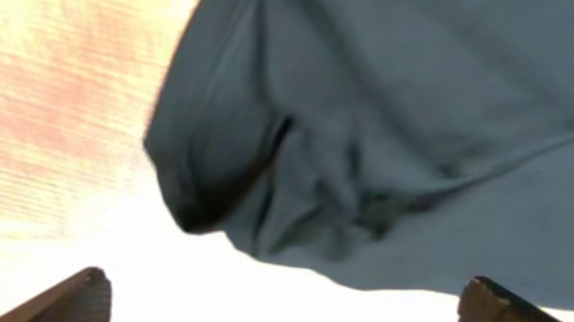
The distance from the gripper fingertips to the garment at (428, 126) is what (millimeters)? About 168 mm
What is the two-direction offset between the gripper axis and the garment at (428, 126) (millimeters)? Right: 78 mm, down: 26 mm
